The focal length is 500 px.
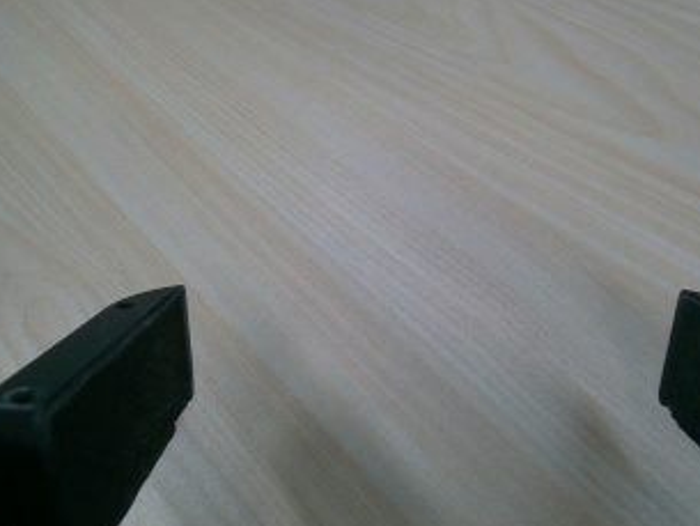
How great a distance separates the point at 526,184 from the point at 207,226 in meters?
0.095

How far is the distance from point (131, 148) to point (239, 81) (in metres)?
0.044

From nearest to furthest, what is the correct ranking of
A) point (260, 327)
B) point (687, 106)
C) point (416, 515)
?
1. point (416, 515)
2. point (260, 327)
3. point (687, 106)

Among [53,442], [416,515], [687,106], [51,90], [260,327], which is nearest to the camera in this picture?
[53,442]

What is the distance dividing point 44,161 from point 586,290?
0.571 feet

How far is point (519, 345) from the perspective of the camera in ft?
0.396

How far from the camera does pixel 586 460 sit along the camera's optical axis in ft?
0.348

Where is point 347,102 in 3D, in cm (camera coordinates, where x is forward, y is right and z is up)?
(16.9, -0.1, 5.4)

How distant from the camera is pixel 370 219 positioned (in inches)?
5.69

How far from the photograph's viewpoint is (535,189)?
0.143 m

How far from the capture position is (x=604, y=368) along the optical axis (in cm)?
11.5

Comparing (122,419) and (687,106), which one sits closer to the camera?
(122,419)

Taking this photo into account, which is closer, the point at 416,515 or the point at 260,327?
the point at 416,515

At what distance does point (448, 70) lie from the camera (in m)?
0.172

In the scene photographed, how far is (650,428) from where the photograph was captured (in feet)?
0.352

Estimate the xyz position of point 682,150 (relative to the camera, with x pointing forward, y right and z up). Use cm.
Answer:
(14.4, 10.0, 3.4)

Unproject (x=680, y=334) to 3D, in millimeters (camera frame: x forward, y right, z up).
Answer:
(81, 56, -12)

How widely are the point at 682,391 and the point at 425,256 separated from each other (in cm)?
7.0

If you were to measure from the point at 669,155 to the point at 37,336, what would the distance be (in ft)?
0.612

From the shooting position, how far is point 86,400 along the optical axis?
63 millimetres

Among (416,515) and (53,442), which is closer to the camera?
(53,442)

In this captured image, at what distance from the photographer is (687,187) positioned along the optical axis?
137 mm

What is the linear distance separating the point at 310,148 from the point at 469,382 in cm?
8.8
